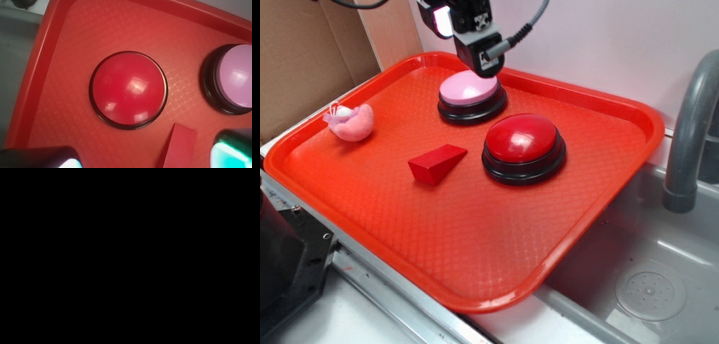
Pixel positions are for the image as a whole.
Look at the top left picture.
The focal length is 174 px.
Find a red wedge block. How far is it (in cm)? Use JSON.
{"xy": [178, 155], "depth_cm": 18.8}
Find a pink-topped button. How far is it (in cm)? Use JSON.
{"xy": [245, 76], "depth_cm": 18.5}
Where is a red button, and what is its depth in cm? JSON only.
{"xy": [128, 88], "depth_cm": 16.6}
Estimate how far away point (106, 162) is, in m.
0.193
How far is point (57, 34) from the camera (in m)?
0.187
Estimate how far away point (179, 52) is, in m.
0.209
